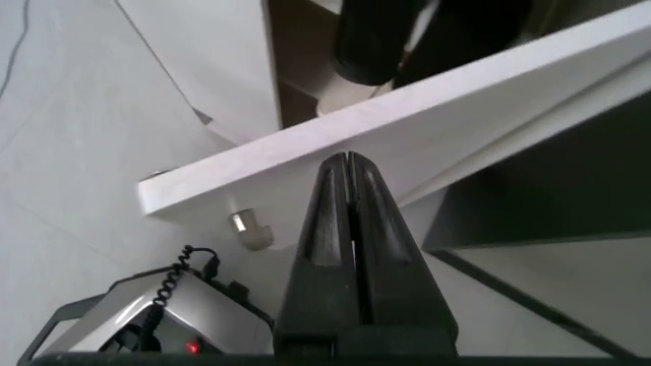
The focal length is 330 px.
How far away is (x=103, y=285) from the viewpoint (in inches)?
32.51

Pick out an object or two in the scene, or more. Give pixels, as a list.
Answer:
- metal handle (249,226)

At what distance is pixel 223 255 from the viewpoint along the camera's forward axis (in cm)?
85.9
